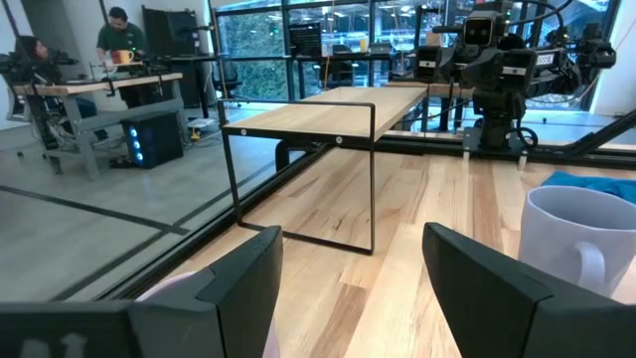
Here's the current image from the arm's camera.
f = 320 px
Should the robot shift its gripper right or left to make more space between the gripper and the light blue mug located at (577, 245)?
Left
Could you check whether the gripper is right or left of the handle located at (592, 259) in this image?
Left
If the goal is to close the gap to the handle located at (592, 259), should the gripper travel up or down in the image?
Down
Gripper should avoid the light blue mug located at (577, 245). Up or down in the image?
Up
